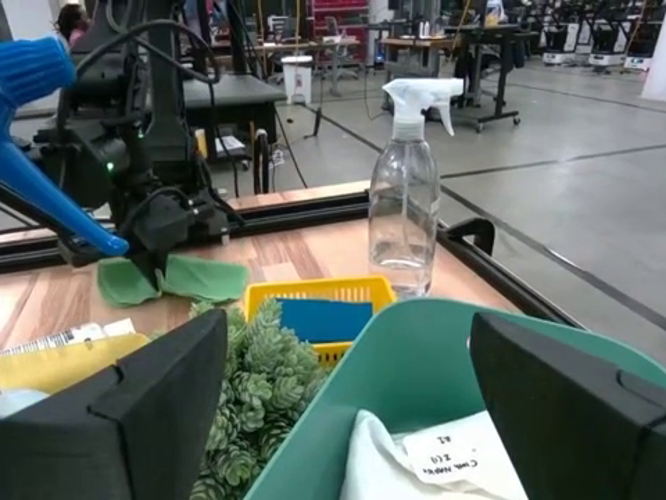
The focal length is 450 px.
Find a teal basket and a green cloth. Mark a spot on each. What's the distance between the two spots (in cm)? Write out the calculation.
Teal basket: pixel (401, 377), depth ≈ 35.1 cm
Green cloth: pixel (204, 279), depth ≈ 61.6 cm
Offset across the image ≈ 22.2 cm
Depth offset = 61.6 - 35.1 = 26.5 cm
Distance = √(offset across the image² + depth offset²) = √(22.2² + 26.5²) = 34.6 cm
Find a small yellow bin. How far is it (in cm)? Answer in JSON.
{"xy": [368, 289], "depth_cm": 49.1}
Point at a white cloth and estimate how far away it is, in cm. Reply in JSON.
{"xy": [383, 465], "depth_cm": 27.2}
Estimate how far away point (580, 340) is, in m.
0.300
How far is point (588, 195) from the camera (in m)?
3.135
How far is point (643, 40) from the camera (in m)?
5.544
